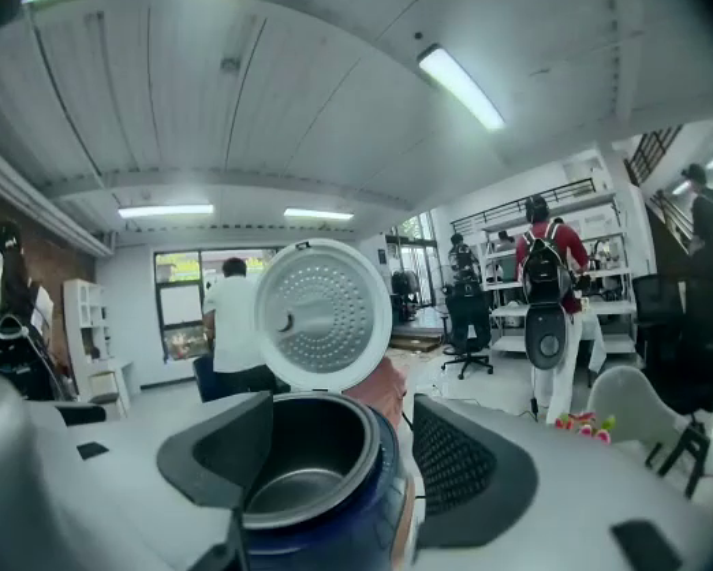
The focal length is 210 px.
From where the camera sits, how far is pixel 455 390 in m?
2.00

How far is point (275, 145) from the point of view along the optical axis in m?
1.90

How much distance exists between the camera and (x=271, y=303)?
374 millimetres

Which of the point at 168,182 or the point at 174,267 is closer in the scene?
the point at 168,182

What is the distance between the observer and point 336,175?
2.79 m

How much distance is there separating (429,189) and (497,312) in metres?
2.42

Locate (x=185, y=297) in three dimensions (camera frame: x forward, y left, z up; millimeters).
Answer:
(3149, 3233, -201)

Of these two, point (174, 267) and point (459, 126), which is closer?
point (459, 126)

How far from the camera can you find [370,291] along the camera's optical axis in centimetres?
32.7

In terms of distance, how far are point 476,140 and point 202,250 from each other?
4876 mm

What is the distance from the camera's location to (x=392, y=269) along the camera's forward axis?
5715 millimetres

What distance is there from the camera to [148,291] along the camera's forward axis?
2656mm

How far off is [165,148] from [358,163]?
228.0 cm

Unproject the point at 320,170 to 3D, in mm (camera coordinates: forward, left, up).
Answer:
(2563, 468, 1570)

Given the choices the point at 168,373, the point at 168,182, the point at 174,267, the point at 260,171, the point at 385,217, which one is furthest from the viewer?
the point at 385,217

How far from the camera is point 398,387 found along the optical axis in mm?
1132

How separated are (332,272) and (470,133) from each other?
290.2 centimetres

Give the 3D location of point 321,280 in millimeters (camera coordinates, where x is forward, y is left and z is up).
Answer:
(356, 61, 8)

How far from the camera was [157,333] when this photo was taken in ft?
8.77

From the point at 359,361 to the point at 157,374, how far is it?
4391mm

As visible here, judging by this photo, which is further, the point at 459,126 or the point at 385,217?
the point at 385,217

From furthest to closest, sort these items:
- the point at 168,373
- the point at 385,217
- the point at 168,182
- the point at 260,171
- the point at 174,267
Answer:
the point at 385,217 → the point at 174,267 → the point at 168,373 → the point at 260,171 → the point at 168,182

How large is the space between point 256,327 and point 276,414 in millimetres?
168
